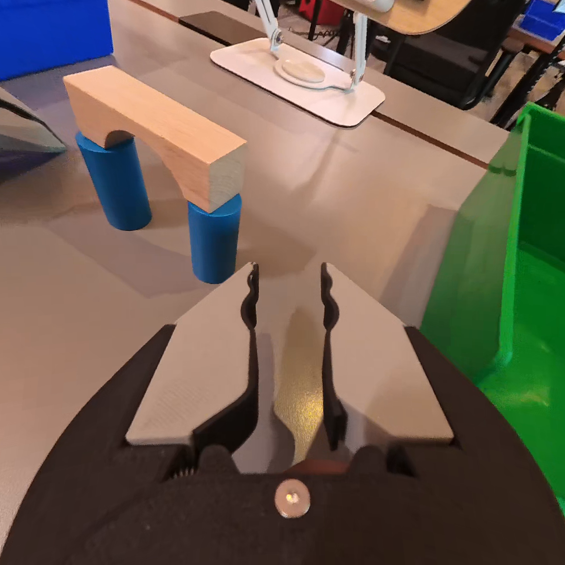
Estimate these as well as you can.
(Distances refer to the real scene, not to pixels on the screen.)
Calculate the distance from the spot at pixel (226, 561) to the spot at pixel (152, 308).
6.4 in
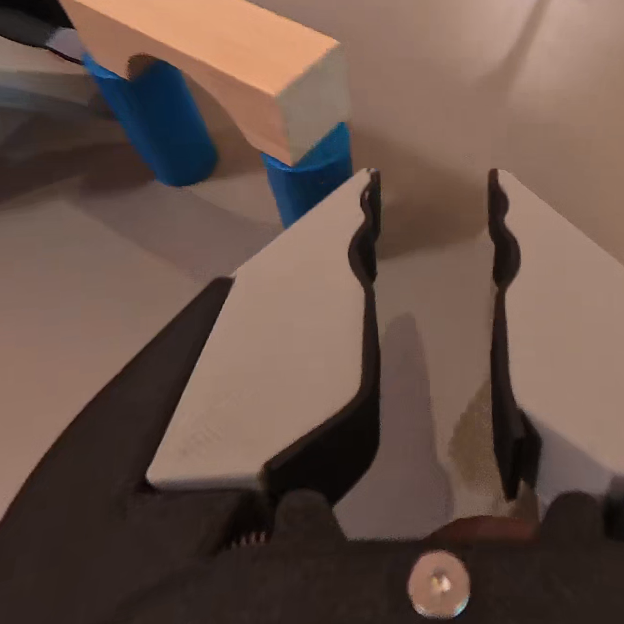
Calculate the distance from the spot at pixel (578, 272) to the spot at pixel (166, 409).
2.7 in
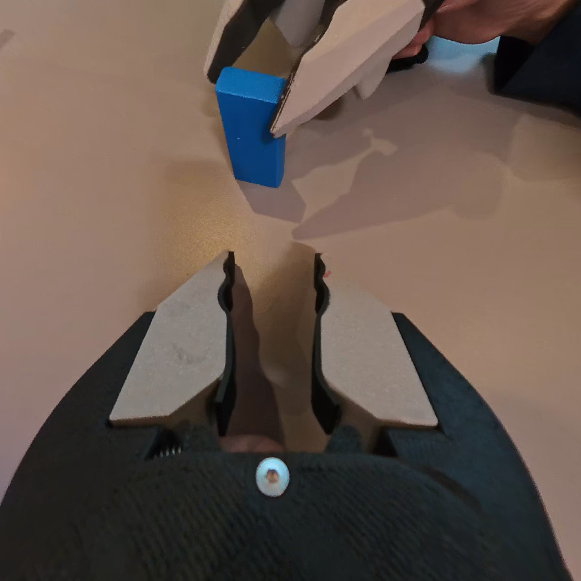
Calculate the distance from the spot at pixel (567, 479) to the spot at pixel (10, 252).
12.2 in
